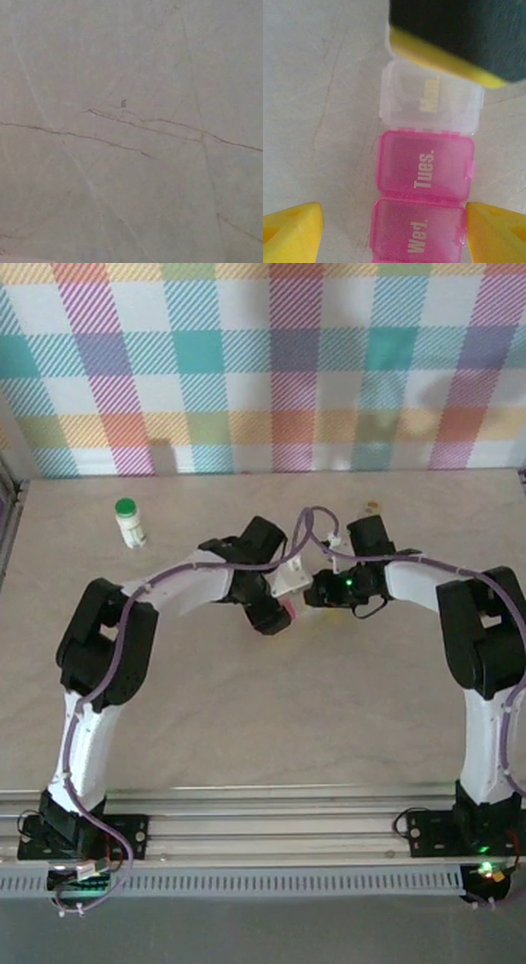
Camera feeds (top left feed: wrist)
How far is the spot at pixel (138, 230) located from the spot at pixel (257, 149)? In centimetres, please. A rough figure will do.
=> Approximately 3 cm.
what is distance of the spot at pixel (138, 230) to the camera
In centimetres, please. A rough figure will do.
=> Approximately 11 cm.
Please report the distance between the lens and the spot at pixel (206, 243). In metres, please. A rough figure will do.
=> Approximately 0.10 m.
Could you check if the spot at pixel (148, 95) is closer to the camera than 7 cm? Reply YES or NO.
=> NO.
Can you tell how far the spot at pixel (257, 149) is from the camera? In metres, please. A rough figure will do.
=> Approximately 0.10 m.
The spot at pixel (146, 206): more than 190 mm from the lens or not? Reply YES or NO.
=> NO.
